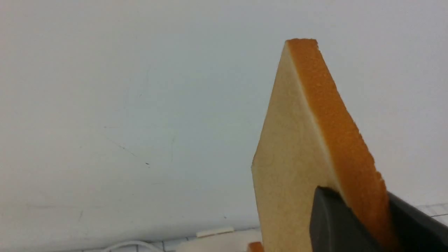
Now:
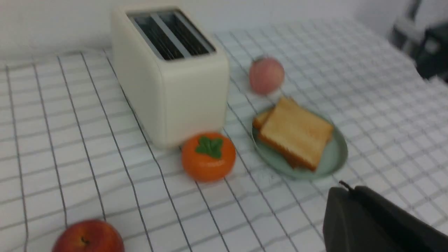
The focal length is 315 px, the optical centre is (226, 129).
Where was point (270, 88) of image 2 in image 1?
out of view
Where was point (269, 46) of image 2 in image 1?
hidden
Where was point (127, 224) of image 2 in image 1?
out of view
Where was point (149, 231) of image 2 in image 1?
out of view
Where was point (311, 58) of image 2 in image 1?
out of view
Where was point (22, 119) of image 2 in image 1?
out of view
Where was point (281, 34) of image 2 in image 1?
hidden
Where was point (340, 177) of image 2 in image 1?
out of view
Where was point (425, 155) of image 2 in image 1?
out of view
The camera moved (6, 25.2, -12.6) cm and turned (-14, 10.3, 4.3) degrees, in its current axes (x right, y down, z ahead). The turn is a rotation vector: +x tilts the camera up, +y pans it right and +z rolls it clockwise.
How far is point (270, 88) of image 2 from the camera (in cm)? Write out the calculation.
Same point in image 1: out of view, so can't triangulate
Depth ~ 65.7 cm
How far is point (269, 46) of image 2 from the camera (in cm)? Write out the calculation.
Same point in image 1: hidden, so can't triangulate
Depth ~ 86.1 cm
